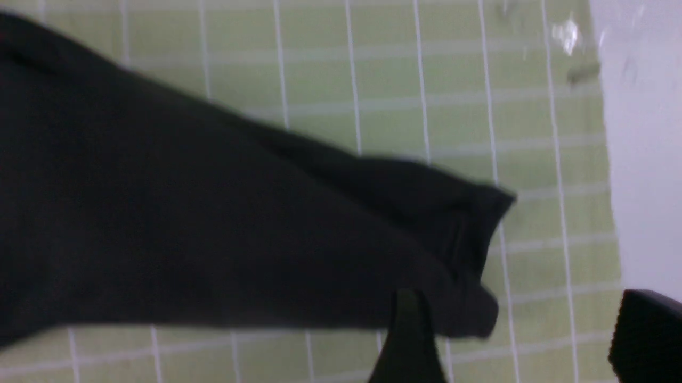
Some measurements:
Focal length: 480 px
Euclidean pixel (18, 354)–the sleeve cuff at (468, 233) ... 286 mm
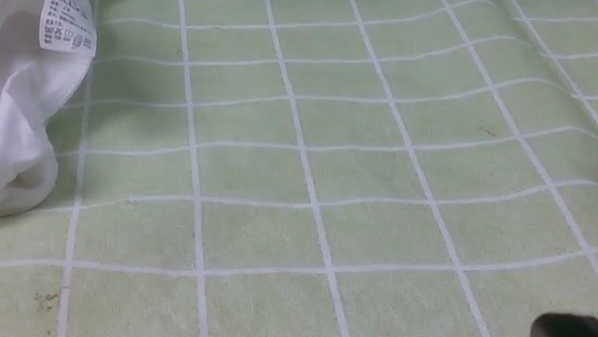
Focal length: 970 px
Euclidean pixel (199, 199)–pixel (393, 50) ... 160 mm
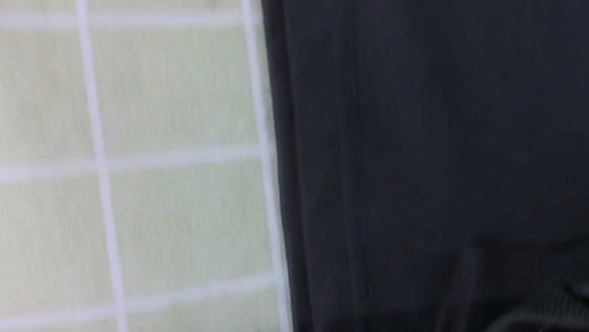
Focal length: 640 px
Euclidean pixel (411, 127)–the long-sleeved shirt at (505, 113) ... 32 mm
